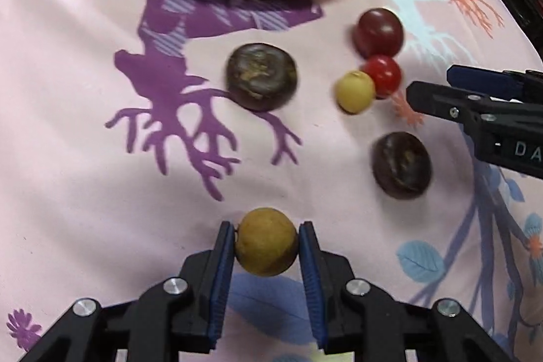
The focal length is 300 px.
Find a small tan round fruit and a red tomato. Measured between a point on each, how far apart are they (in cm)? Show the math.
Small tan round fruit: pixel (266, 243), depth ≈ 11.2 cm
Red tomato: pixel (384, 70), depth ≈ 18.9 cm
Gap in the image plane ≈ 12.1 cm
Depth gap = 18.9 - 11.2 = 7.7 cm
Distance = √(gap in the image plane² + depth gap²) = √(12.1² + 7.7²) = 14.3 cm
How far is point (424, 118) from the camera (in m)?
0.21
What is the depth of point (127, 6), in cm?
18.4
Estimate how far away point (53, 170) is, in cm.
14.2
